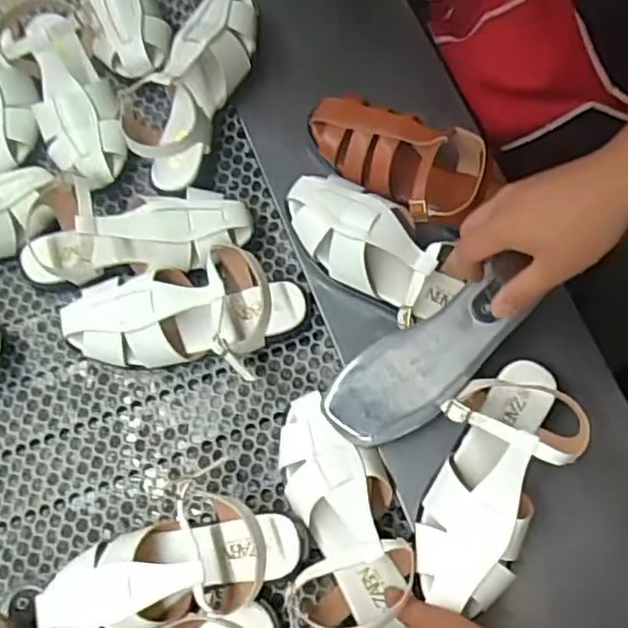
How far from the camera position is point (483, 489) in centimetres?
55.0

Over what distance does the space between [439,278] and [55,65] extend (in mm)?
490

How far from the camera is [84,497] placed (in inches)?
25.80

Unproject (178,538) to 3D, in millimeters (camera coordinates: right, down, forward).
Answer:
(-127, 211, 613)

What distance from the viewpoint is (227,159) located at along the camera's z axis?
2.585 feet

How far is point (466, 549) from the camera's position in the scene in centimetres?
53.9

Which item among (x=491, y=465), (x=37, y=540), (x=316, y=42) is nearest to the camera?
(x=491, y=465)

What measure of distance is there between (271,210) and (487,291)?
0.876 feet

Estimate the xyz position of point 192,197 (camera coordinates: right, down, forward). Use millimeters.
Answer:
(-130, -124, 723)

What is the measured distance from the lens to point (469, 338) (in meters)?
0.614

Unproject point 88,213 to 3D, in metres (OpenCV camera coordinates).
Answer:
(-0.221, -0.098, 0.667)

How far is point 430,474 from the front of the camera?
622 millimetres

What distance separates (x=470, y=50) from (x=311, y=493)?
54.0cm

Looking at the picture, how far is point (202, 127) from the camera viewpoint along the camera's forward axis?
72.3 centimetres

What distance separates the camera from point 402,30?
2.616ft

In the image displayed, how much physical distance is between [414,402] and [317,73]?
439 mm

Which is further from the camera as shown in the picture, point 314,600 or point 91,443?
point 91,443

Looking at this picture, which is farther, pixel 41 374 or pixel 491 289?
pixel 41 374

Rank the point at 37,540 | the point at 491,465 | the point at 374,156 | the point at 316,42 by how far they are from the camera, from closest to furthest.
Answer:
the point at 491,465
the point at 37,540
the point at 374,156
the point at 316,42

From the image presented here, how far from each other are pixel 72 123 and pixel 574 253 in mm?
547

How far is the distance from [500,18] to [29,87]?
1.797ft

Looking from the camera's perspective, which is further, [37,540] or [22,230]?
[22,230]

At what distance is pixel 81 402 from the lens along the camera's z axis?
0.692 meters
